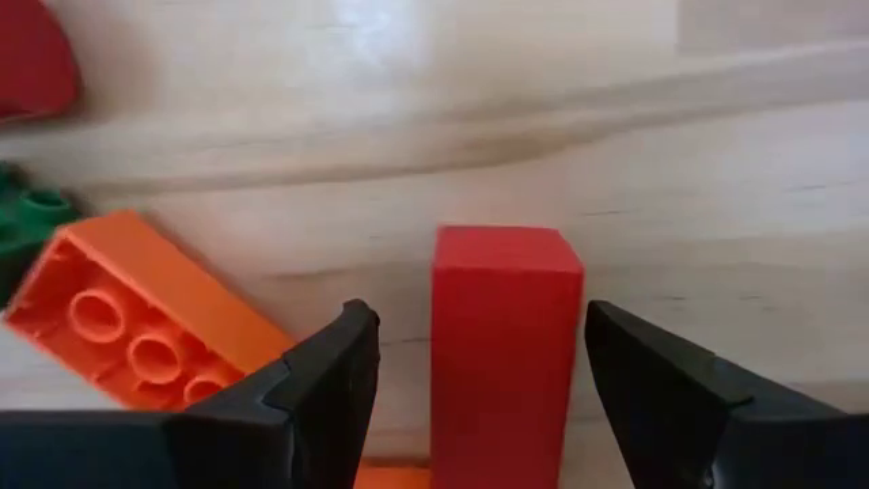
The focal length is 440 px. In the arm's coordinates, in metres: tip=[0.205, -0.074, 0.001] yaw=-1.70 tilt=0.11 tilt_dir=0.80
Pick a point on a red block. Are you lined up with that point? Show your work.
Red block: pixel (505, 340)
Spot straight below the gripper: (483, 323)
Gap right in the picture ≈ 0.004 m
Gap up in the picture ≈ 0.006 m (measured in the arm's xy plane; from this camera angle, the point appears below the landing spot)
Picture right, in the arm's axes = (cos(yaw), sin(yaw)) = (cos(-1.70), sin(-1.70)) = (-0.129, -0.992)
Picture up, in the arm's axes = (-sin(yaw), cos(yaw)) = (0.992, -0.129)
Move = gap right × picture right + gap up × picture up = 0.004 × (-0.129, -0.992) + 0.006 × (0.992, -0.129) = (0.005, -0.005) m
New position = tip + move = (0.205, -0.074) + (0.005, -0.005) = (0.210, -0.079) m
Length of the move = √(0.005² + (-0.005)²) = 0.007 m
Lined up (within 0.02 m)? 0.007 < 0.02, so yes
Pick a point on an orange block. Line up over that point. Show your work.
Orange block: pixel (136, 319)
Spot straight below the gripper: (483, 323)
Gap right in the picture ≈ -0.080 m
Gap up in the picture ≈ 0.004 m
Picture right, in the arm's axes = (cos(yaw), sin(yaw)) = (cos(-1.70), sin(-1.70)) = (-0.129, -0.992)
Picture up, in the arm's axes = (-sin(yaw), cos(yaw)) = (0.992, -0.129)
Move = gap right × picture right + gap up × picture up = -0.080 × (-0.129, -0.992) + 0.004 × (0.992, -0.129) = (0.014, 0.079) m
New position = tip + move = (0.205, -0.074) + (0.014, 0.079) = (0.219, 0.005) m
Length of the move = √(0.014² + 0.079²) = 0.080 m
Lined up before moving (within 0.02 m)? 0.080 ≥ 0.02, so no
